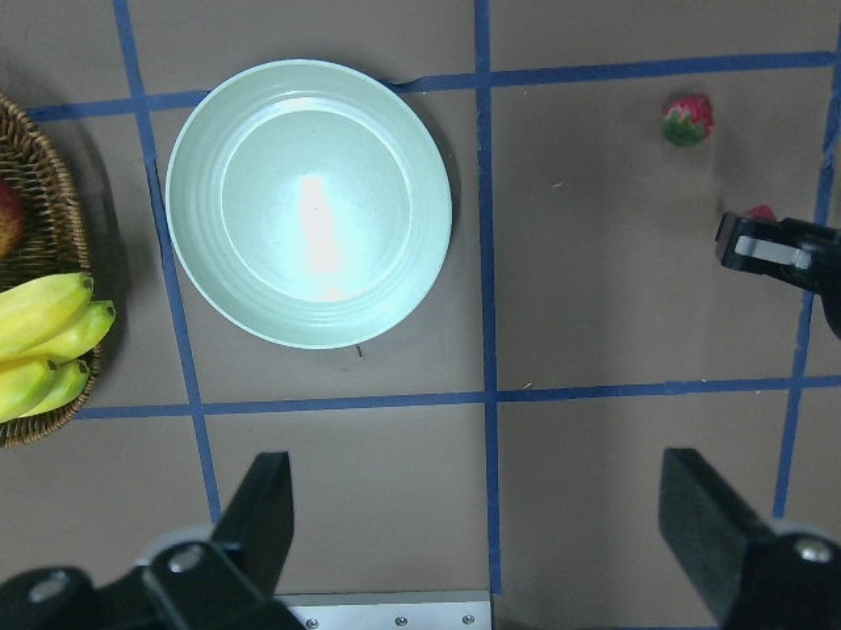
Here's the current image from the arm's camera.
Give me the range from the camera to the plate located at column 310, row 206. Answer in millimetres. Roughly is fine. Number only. 439
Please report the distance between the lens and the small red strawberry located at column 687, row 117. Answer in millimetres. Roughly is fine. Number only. 393
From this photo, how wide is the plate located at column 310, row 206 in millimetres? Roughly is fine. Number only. 196
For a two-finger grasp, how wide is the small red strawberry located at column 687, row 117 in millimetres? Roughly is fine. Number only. 30
